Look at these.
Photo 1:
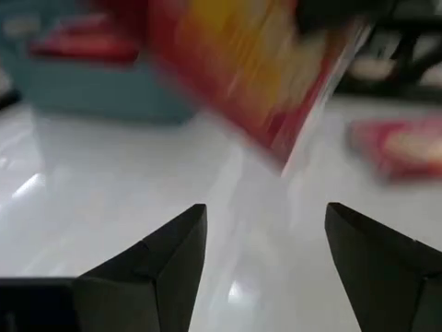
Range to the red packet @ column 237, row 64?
It's 125 millimeters away.
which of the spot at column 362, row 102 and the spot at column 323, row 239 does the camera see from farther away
The more distant is the spot at column 362, row 102.
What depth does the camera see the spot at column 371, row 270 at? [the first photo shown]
74 millimeters or so.
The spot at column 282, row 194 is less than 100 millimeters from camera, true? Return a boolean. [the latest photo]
False
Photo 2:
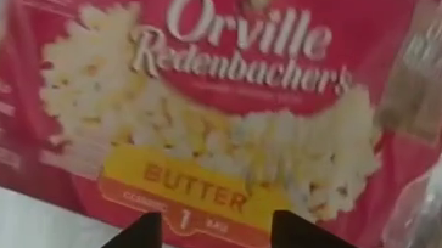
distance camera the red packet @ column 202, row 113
Maybe 126 millimeters.
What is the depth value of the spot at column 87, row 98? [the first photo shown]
Its depth is about 361 millimeters.
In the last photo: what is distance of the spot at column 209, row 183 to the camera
The spot at column 209, row 183 sits about 125 millimeters away.
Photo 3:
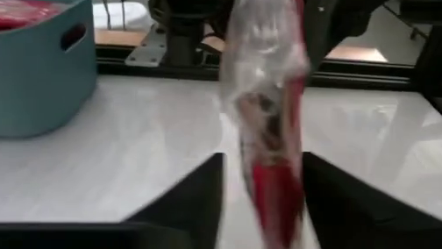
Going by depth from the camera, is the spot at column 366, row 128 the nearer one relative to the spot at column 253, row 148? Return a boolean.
False
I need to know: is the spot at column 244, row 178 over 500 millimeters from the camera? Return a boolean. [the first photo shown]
False
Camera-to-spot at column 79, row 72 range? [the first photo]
Somewhere near 336 millimeters.
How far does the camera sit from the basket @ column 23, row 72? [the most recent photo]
About 265 millimeters.
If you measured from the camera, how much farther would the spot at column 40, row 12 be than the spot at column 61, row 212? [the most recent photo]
The spot at column 40, row 12 is farther by 71 millimeters.
